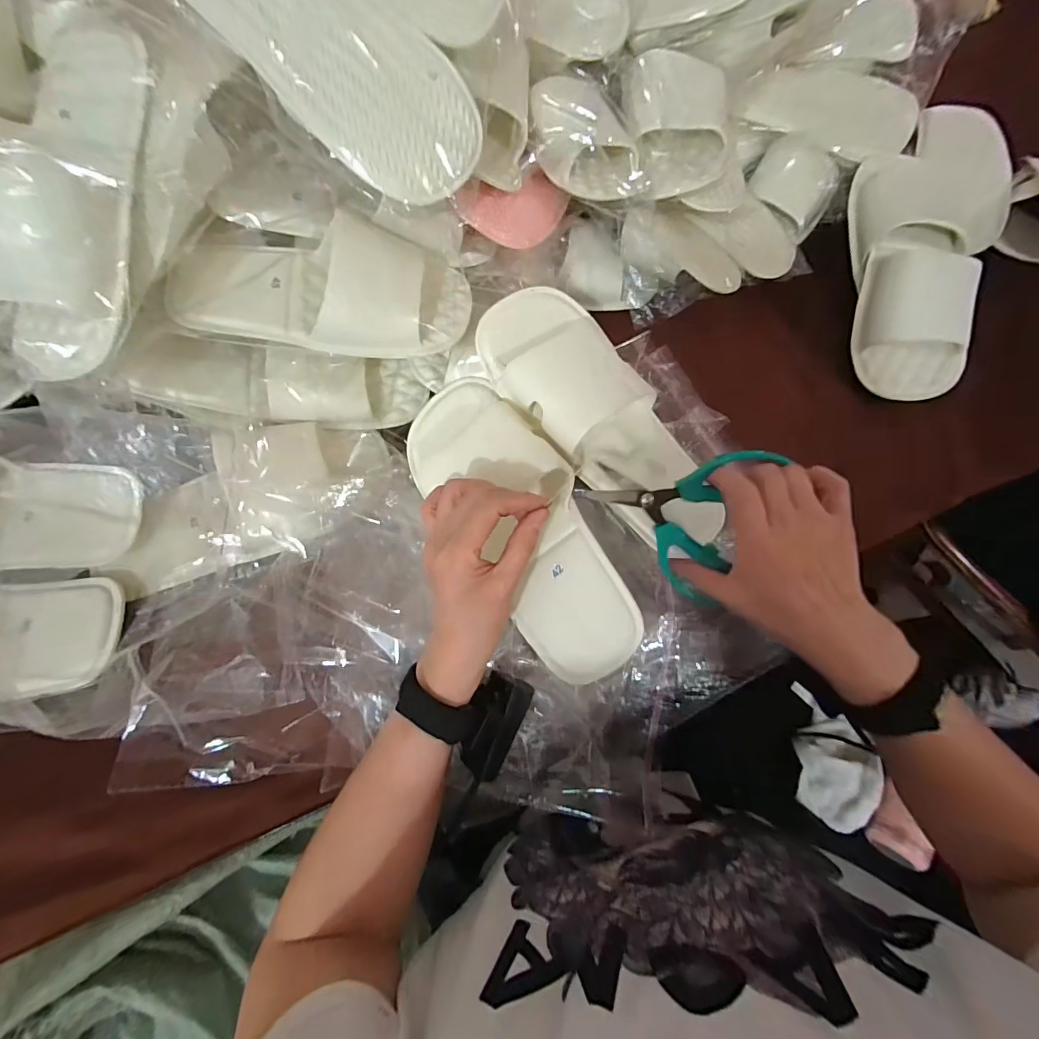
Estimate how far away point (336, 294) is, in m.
0.327
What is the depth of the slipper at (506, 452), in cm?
36.7
